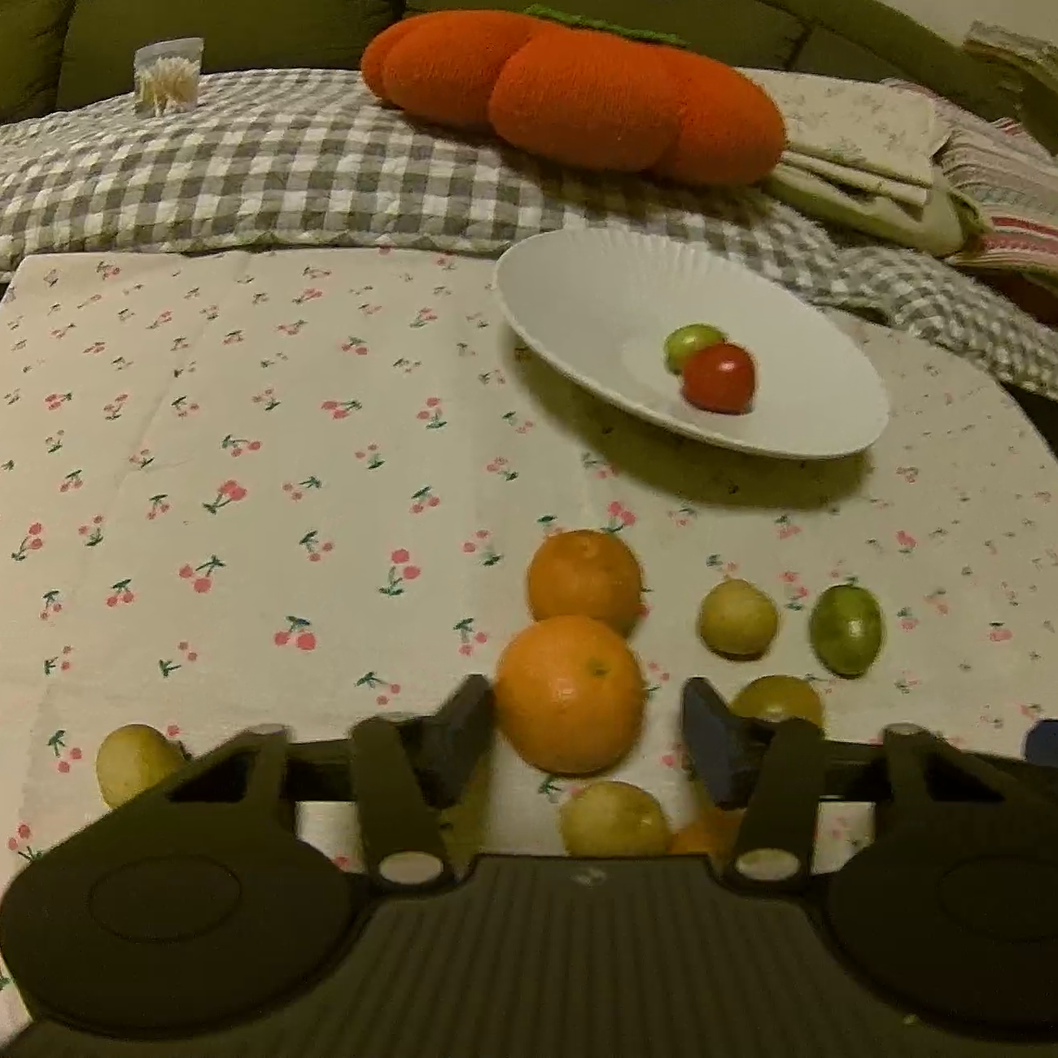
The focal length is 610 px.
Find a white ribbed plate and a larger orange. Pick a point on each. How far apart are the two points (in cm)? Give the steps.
White ribbed plate: pixel (594, 299), depth ~ 31.9 cm
Larger orange: pixel (571, 692), depth ~ 14.7 cm
Gap in the image plane ~ 17.4 cm
Depth gap = 31.9 - 14.7 = 17.2 cm
Distance = sqrt(gap in the image plane**2 + depth gap**2) = sqrt(17.4**2 + 17.2**2) = 24.5 cm
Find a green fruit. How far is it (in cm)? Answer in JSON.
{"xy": [847, 615], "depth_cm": 20.6}
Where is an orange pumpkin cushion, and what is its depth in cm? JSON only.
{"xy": [576, 97], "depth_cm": 30.7}
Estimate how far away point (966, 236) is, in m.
0.531
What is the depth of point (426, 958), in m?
0.046
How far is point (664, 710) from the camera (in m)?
0.186
